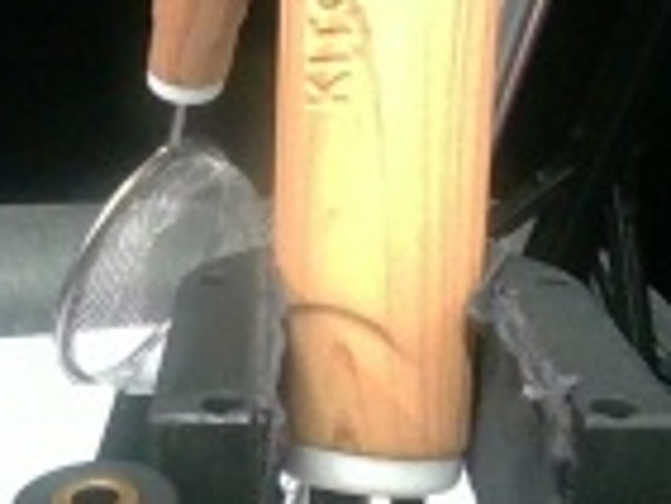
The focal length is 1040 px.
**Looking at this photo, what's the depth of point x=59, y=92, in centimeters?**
The depth is 134.3cm.

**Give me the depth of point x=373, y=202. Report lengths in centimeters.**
It's roughly 9.7cm from the lens.

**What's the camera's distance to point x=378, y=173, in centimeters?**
I'd estimate 9.7cm.

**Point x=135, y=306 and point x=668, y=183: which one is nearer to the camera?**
The nearer one is point x=135, y=306.

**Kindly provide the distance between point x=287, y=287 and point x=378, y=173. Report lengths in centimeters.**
Estimated: 1.5cm.

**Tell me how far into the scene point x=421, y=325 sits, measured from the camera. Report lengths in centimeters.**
9.8cm or so.

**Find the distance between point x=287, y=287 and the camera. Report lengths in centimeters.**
10.3cm or so.

